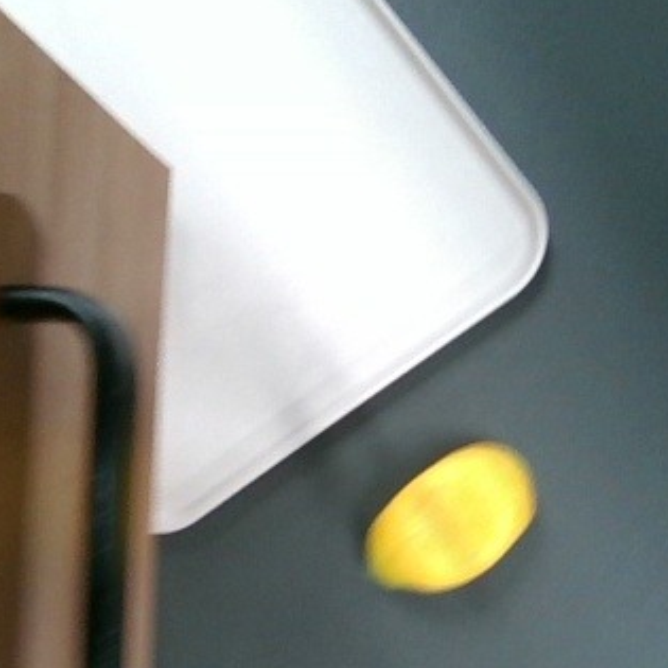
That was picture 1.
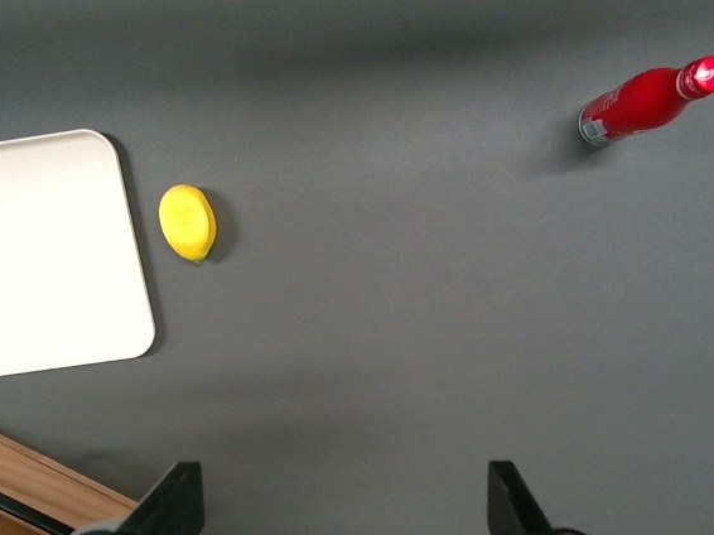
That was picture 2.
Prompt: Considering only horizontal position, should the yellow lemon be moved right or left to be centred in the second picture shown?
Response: right

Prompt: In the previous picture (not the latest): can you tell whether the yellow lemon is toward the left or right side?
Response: right

